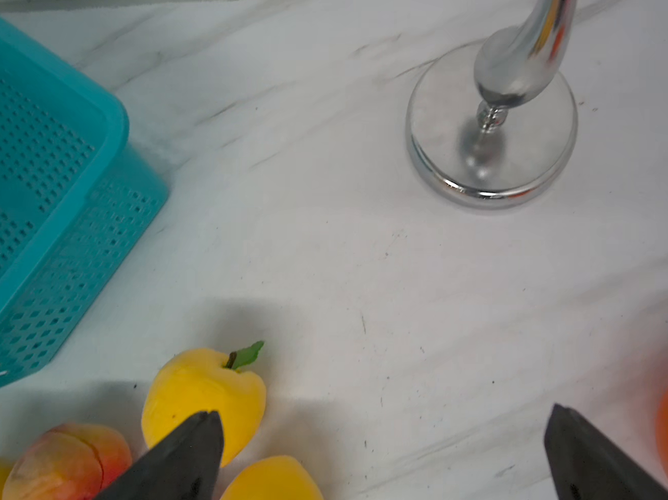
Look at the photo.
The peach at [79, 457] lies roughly 27.6cm from the fingertips.
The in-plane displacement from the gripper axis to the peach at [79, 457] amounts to 21.4cm to the left and 15.1cm down.
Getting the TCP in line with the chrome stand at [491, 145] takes 9.0cm to the right and 2.2cm up.
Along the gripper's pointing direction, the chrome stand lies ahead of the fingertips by 22.9cm.
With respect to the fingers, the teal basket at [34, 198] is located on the left.
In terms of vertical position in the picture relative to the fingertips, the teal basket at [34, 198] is further up.
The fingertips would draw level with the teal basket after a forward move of 25.7cm.
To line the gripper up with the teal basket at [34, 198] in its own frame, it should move 35.0cm to the left and 3.5cm down.
